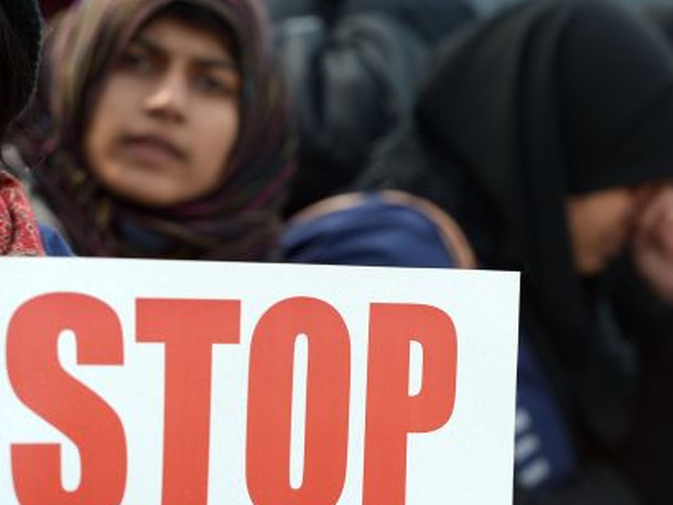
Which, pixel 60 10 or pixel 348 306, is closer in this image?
pixel 348 306

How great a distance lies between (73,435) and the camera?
1667mm

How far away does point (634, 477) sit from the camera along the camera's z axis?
3402 mm

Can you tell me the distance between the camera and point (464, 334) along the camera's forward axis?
6.07 ft

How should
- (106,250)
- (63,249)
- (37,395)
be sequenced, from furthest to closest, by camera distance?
(106,250), (63,249), (37,395)

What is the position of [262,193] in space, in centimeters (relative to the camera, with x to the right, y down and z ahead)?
(-14, -11, 328)

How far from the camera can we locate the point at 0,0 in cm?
189

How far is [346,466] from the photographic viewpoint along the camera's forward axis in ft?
5.85

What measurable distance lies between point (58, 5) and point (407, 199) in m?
0.96

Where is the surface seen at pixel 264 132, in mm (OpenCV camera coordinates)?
(-133, -221, 3285)

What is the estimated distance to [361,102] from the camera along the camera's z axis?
381cm

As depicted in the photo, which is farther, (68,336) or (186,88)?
(186,88)

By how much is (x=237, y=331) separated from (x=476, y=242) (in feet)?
5.19

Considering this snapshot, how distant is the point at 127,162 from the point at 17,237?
114 cm

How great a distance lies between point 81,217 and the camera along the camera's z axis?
10.3ft

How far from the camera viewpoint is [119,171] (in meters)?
3.15

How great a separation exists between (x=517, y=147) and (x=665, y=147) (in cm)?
29

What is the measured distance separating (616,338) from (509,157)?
18.5 inches

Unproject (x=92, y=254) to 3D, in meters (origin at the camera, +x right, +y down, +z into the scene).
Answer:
(-0.41, 0.00, 3.03)

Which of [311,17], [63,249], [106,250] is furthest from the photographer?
[311,17]

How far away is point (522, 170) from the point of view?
3267 mm

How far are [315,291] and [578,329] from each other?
5.24 feet

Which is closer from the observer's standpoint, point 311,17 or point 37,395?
point 37,395
